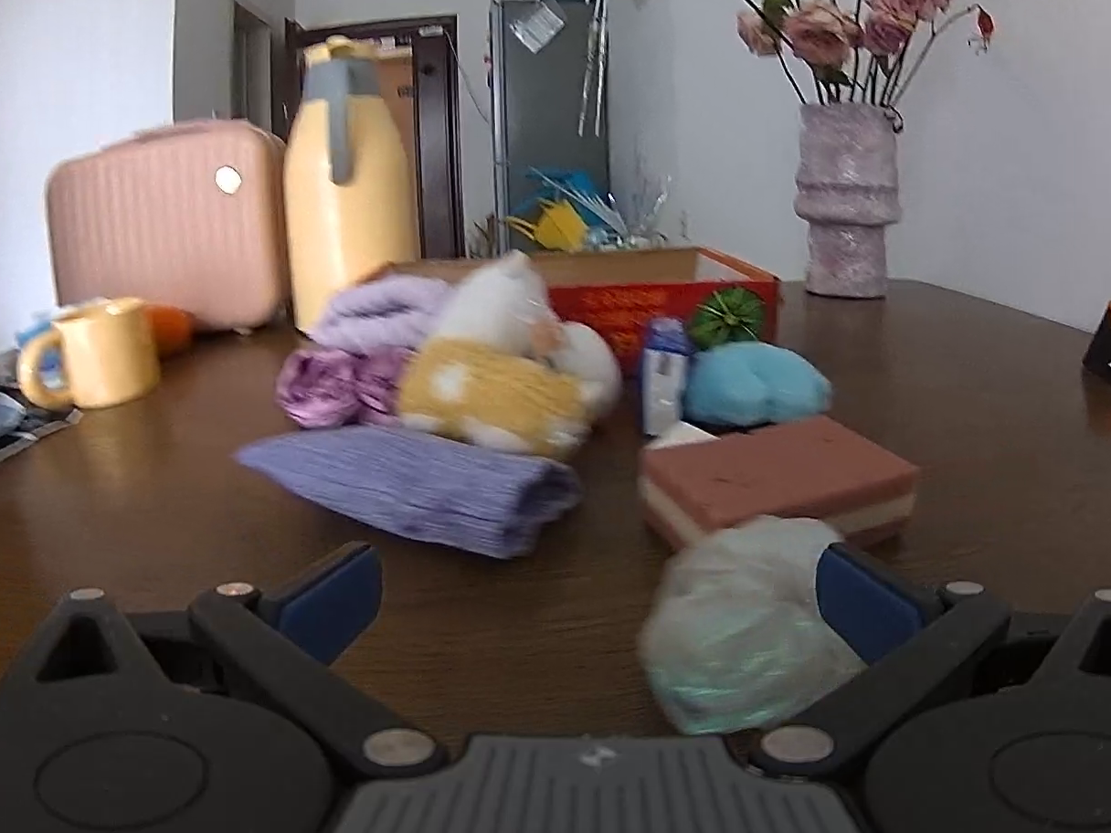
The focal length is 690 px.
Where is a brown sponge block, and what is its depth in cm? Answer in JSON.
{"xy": [780, 478], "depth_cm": 26.3}
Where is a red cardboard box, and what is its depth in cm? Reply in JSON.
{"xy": [661, 300], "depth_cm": 48.6}
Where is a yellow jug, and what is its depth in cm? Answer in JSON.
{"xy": [346, 199], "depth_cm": 64.0}
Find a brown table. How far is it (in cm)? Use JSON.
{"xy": [972, 354], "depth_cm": 54.8}
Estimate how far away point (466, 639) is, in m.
0.221
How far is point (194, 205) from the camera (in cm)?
63.9
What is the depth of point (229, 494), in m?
0.326
